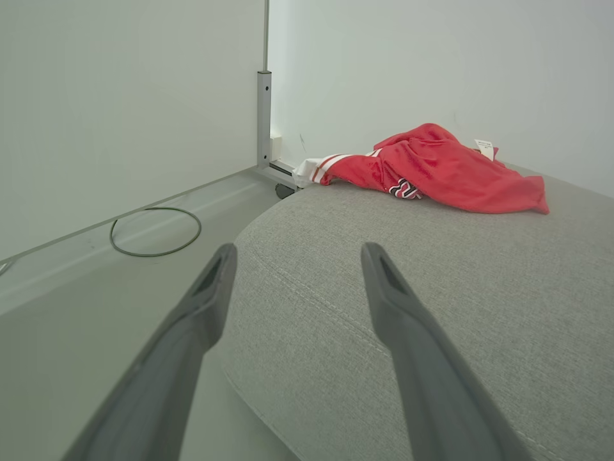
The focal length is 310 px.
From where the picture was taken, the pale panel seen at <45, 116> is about 53.0 centimeters away.
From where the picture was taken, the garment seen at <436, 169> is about 36.7 centimeters away.
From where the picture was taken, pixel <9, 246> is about 54.7 centimeters away.
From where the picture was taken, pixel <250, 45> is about 84.1 centimeters away.
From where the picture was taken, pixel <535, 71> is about 61.6 centimeters away.
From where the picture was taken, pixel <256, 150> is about 101.8 centimeters away.
